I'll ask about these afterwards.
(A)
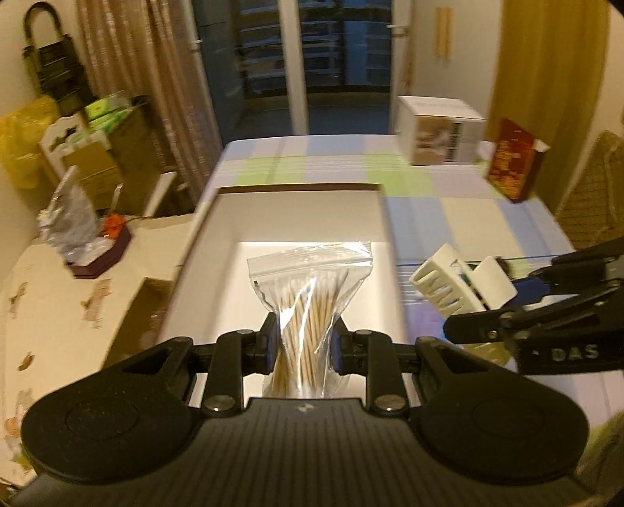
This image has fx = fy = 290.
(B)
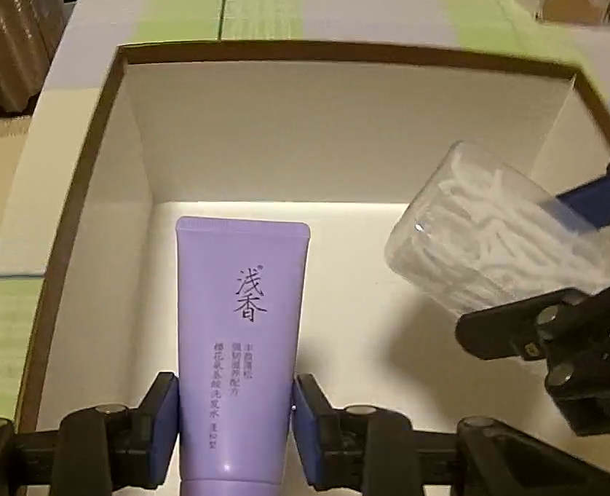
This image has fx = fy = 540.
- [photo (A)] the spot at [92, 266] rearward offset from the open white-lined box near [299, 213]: 35.1 cm
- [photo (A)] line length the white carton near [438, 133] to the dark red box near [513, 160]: 16.7 cm
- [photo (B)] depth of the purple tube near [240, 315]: 13.6 cm
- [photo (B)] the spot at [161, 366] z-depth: 22.9 cm
